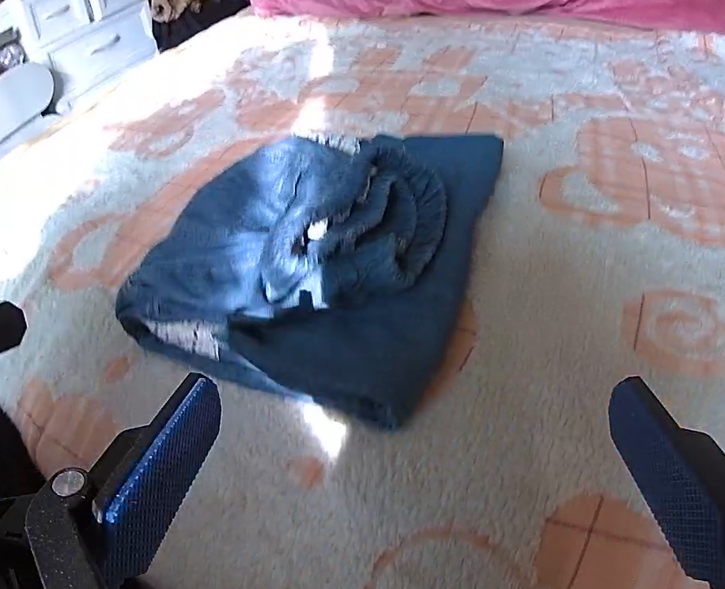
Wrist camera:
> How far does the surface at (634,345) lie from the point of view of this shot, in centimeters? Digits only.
20.6
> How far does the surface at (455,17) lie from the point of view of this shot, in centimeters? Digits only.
71.6
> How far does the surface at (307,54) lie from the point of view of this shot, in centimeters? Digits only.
66.0
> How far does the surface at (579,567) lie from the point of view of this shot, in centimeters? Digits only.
14.4
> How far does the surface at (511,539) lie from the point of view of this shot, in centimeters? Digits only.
16.0
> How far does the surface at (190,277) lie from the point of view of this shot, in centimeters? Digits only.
24.2
